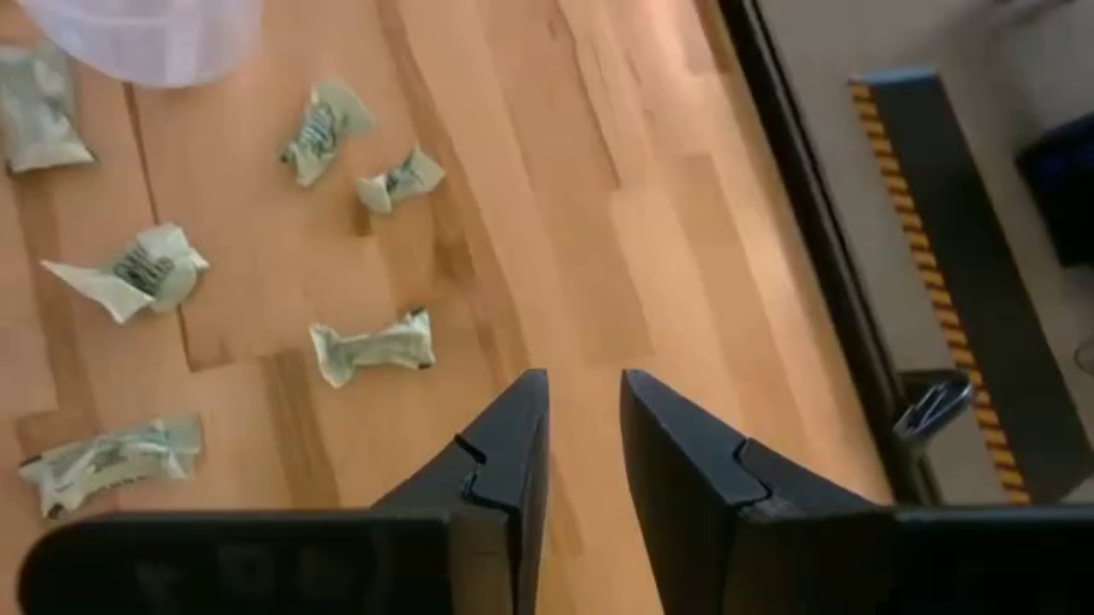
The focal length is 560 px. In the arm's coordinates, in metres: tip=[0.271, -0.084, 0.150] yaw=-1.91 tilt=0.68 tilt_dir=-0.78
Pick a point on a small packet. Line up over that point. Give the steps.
Small packet: pixel (397, 347)
Going straight down, the gripper lands at: (451, 426)
Offset right in the picture ≈ -0.027 m
Offset up in the picture ≈ 0.035 m
Picture right, in the arm's axes = (cos(yaw), sin(yaw)) = (cos(-1.91), sin(-1.91)) = (-0.333, -0.943)
Picture up, in the arm's axes = (-sin(yaw), cos(yaw)) = (0.943, -0.333)
Move = offset right × picture right + offset up × picture up = -0.027 × (-0.333, -0.943) + 0.035 × (0.943, -0.333) = (0.042, 0.014) m
New position = tip + move = (0.271, -0.084) + (0.042, 0.014) = (0.313, -0.070) m
Length of the move = √(0.042² + 0.014²) = 0.044 m
Lined up to begin with (within 0.02 m)? 0.044 ≥ 0.02, so no
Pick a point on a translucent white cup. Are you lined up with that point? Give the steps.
Translucent white cup: pixel (168, 43)
Going straight down, the gripper lands at: (451, 426)
Offset right in the picture ≈ -0.124 m
Offset up in the picture ≈ 0.137 m
Picture right, in the arm's axes = (cos(yaw), sin(yaw)) = (cos(-1.91), sin(-1.91)) = (-0.333, -0.943)
Picture up, in the arm's axes = (-sin(yaw), cos(yaw)) = (0.943, -0.333)
Move = offset right × picture right + offset up × picture up = -0.124 × (-0.333, -0.943) + 0.137 × (0.943, -0.333) = (0.170, 0.071) m
New position = tip + move = (0.271, -0.084) + (0.170, 0.071) = (0.441, -0.013) m
Length of the move = √(0.170² + 0.071²) = 0.184 m
Lined up (within 0.02 m)? 0.184 ≥ 0.02, so no
